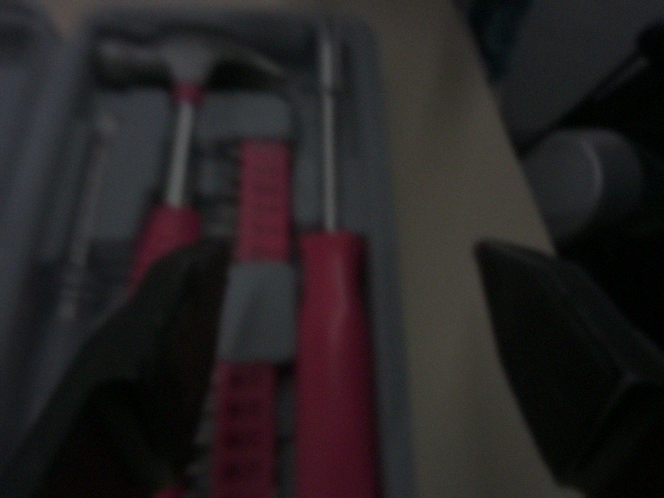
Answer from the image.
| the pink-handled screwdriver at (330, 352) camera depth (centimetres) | 11.7 |
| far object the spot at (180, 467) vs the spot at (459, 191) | spot at (459, 191) |
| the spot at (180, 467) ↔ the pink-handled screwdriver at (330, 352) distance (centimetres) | 5.6 |
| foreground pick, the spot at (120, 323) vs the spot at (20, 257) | spot at (120, 323) |
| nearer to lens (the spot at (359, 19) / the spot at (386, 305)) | spot at (386, 305) |
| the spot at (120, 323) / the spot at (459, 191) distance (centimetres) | 13.9 |
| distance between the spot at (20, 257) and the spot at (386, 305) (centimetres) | 11.8 |
